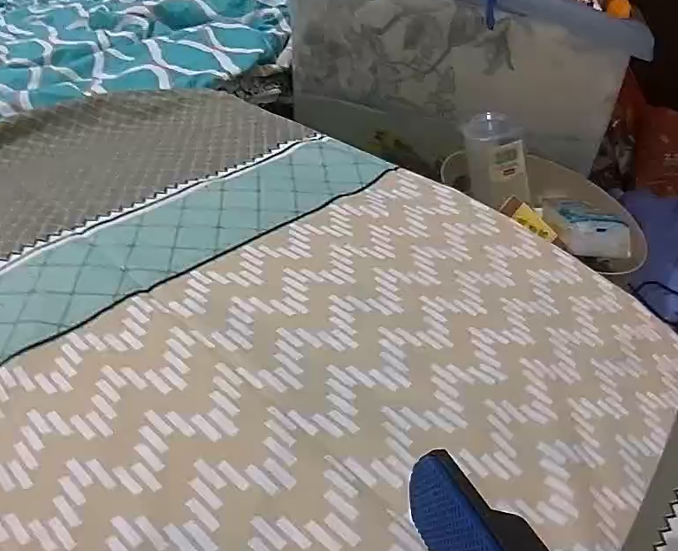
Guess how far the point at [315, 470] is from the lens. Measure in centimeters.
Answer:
20.8 cm.
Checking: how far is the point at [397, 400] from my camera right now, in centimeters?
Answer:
24.9 cm.
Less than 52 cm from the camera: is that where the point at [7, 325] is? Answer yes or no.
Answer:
Yes.
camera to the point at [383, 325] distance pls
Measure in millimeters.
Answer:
289 mm.
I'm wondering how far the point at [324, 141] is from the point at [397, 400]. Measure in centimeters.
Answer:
29.2 cm.
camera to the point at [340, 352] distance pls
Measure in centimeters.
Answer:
26.8 cm.
